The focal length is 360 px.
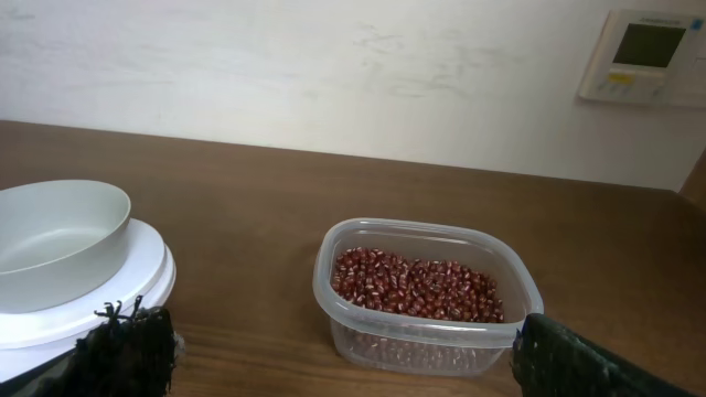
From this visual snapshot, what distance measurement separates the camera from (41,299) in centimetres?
23.3

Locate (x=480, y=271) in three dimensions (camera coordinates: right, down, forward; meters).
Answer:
(0.114, 0.065, 0.312)

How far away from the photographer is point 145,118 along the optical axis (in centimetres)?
61.2

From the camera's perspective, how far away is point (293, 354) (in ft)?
0.91

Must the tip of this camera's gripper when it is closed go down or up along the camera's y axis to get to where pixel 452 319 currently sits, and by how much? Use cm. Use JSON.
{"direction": "down", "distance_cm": 5.4}

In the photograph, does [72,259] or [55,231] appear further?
[55,231]

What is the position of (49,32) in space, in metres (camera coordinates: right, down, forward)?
(-0.467, -0.257, 0.551)

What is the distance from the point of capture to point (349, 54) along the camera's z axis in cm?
54.8

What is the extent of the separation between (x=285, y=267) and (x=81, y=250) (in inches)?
6.89

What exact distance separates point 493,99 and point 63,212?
22.49 inches

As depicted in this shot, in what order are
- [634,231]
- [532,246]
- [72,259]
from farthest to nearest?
[634,231]
[532,246]
[72,259]

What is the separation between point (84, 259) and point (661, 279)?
56.0 cm

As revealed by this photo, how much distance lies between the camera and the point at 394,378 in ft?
0.88

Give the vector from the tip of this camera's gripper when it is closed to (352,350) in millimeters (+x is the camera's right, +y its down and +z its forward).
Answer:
(2, 76, 166)

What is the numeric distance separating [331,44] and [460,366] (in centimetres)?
46.7

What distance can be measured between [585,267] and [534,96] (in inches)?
11.30

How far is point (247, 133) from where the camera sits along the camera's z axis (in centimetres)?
61.8

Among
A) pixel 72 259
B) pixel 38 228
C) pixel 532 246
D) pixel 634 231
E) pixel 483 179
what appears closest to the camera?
pixel 72 259

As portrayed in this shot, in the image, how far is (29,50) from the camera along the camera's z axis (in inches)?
22.24

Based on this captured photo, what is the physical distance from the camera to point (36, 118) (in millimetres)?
619

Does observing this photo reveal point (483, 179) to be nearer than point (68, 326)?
No

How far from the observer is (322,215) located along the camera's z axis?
455 mm

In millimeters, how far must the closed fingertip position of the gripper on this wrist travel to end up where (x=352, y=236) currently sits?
214

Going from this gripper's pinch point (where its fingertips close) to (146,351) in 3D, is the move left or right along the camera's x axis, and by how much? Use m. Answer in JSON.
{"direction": "left", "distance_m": 0.046}

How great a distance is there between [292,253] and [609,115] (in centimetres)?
55.0

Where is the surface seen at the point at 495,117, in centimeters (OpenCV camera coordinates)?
(23.8, -13.2, 58.3)

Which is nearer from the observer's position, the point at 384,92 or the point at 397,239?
the point at 397,239
